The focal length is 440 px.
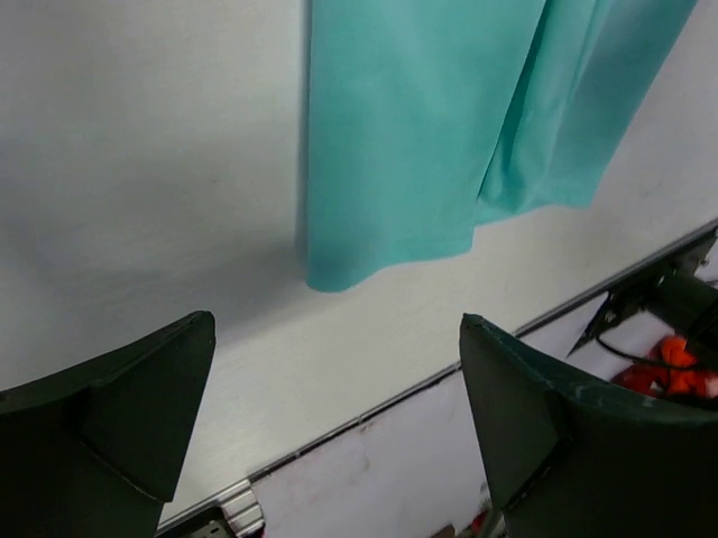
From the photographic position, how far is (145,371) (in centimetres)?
10.2

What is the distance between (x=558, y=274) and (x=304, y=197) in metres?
0.27

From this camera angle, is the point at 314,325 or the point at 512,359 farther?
the point at 314,325

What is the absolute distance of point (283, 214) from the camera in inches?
7.51

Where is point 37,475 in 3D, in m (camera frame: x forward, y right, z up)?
(0.068, -0.049, -0.032)

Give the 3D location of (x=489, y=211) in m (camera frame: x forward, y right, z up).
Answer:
(0.253, 0.080, 0.036)

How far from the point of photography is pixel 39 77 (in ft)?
0.40

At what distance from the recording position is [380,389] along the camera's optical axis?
331 millimetres

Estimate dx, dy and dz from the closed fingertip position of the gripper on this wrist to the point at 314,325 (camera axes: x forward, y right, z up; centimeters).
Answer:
(9.8, -1.5, -1.3)

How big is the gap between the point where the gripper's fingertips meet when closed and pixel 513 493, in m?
0.07

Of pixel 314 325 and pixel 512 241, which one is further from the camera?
pixel 512 241

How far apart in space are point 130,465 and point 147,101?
0.350 feet

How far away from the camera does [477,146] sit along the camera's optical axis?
0.22 m

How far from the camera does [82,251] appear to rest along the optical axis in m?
0.16

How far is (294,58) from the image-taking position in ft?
0.51

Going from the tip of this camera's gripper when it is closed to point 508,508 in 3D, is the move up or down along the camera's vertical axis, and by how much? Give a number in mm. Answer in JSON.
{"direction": "down", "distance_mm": 39}

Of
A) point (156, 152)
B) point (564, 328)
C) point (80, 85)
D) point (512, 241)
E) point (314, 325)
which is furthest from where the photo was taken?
point (564, 328)

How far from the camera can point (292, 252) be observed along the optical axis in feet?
0.68

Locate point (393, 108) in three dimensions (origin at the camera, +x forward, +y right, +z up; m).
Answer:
(0.188, 0.018, 0.071)

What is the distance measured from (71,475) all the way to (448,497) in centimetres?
65.7

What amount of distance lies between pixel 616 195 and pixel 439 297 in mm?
174

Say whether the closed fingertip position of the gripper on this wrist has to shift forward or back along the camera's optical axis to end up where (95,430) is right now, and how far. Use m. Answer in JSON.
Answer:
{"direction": "back", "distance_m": 0.067}

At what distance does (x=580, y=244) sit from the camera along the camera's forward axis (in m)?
0.36

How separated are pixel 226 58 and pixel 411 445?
381 millimetres

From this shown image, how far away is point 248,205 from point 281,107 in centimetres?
4.1

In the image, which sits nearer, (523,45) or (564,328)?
(523,45)

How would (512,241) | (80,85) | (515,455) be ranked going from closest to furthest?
(515,455)
(80,85)
(512,241)
